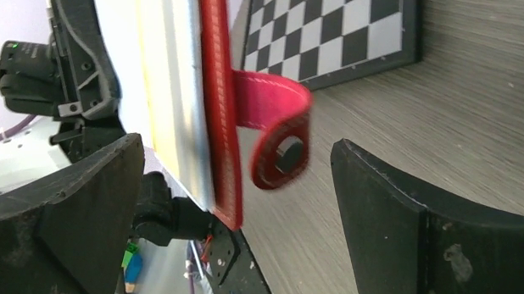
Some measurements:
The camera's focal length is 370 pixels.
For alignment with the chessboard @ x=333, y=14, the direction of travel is right.
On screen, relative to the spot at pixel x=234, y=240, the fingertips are higher.
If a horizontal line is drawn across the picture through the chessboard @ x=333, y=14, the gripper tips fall below it.
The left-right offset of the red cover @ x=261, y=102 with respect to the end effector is 9 mm right.
